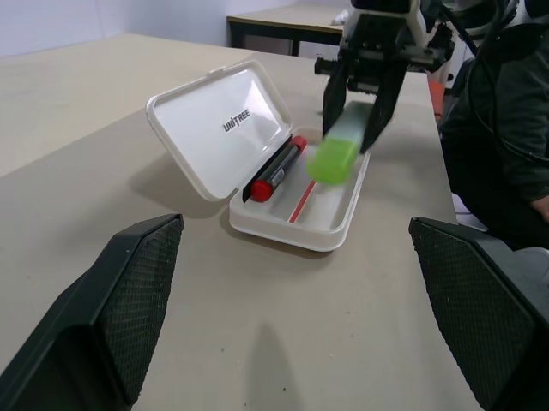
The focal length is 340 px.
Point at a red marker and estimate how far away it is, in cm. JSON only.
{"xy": [276, 172], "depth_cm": 28.4}
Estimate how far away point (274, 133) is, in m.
0.35
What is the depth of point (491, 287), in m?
0.07
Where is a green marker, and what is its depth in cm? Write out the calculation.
Location: (334, 151)
Opposite edges: (325, 134), (359, 150)
Size in pixels = √((359 - 325)² + (150 - 134)²) = 38 px
Physical size ≈ 3.0 cm
Distance from the camera = focal length × physical size / size in pixels = 340 × 3.0 / 38 = 26.8 cm
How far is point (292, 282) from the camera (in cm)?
21.8
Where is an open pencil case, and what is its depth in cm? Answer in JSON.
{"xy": [296, 210], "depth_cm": 27.1}
